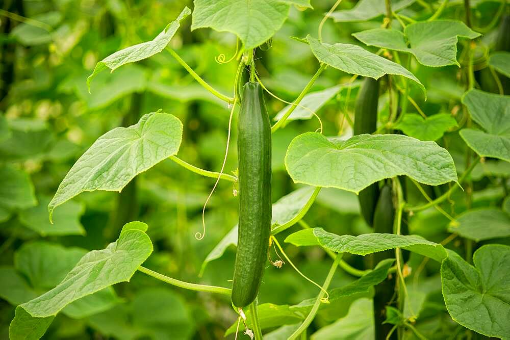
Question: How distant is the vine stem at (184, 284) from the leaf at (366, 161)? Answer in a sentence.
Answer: They're about 30.6 centimeters apart.

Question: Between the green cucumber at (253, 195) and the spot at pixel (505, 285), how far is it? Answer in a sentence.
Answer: It comes to 41.4 centimeters.

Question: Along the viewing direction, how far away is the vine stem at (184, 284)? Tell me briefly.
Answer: About 110.9 centimeters from the camera.

